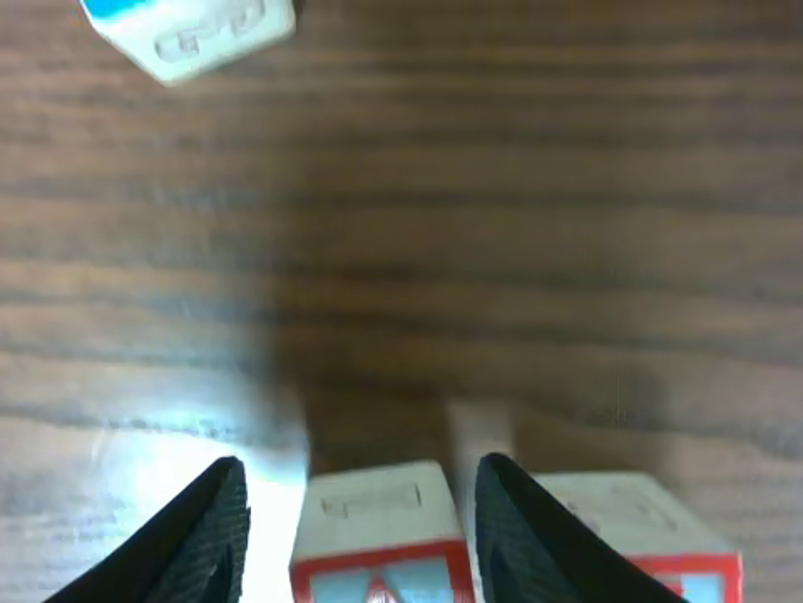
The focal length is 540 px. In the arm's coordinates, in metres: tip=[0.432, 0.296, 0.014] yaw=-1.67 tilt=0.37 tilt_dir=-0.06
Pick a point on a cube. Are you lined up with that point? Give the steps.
Cube: at (179, 36)
Going straight down, the gripper lands at: (354, 477)
Gap right in the picture ≈ -0.031 m
Gap up in the picture ≈ 0.078 m
Picture right, in the arm's axes = (cos(yaw), sin(yaw)) = (cos(-1.67), sin(-1.67)) = (-0.099, -0.995)
Picture up, in the arm's axes = (-sin(yaw), cos(yaw)) = (0.995, -0.099)
Move = gap right · picture right + gap up · picture up = -0.031 · (-0.099, -0.995) + 0.078 · (0.995, -0.099) = (0.081, 0.023) m
New position = tip + move = (0.432, 0.296) + (0.081, 0.023) = (0.513, 0.319) m
Distance to move = √(0.081² + 0.023²) = 0.084 m
Lined up (within 0.02 m)? 0.084 ≥ 0.02, so no
